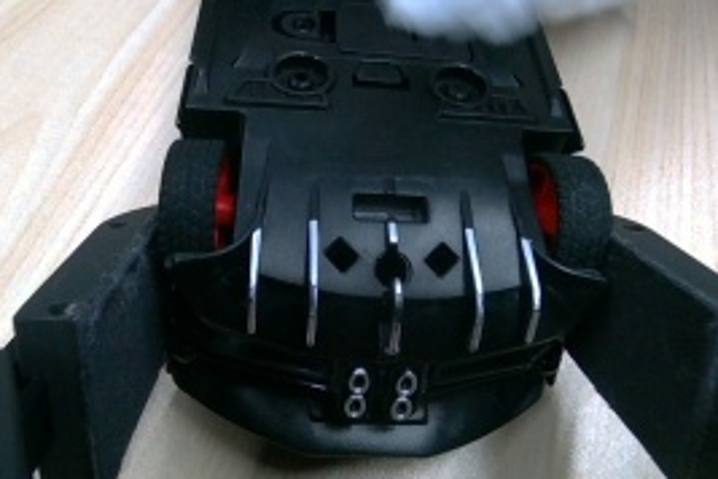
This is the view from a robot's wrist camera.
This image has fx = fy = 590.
The real width of the black toy car @ [383, 216] is roughly 2.4 in.
